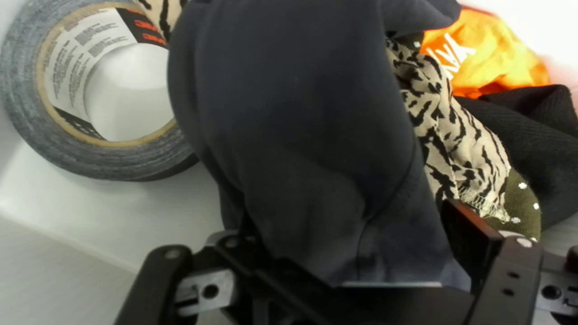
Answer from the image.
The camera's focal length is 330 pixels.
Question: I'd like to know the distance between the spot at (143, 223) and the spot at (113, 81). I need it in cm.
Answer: 10.2 cm

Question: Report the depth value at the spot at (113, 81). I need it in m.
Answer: 0.232 m

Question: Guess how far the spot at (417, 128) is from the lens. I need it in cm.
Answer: 16.6 cm

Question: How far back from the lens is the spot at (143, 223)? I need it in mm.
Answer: 230 mm

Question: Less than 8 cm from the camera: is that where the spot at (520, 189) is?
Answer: No

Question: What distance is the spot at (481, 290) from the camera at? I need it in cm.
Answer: 8.5 cm

